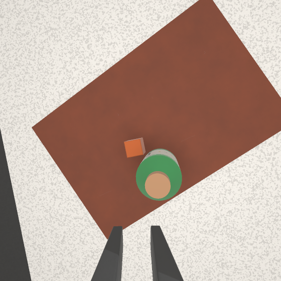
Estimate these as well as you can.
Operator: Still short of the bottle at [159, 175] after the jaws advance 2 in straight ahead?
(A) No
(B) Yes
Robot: B
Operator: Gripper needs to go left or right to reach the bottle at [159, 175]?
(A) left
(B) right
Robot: B
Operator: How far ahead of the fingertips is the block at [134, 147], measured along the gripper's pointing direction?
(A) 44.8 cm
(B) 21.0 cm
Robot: B
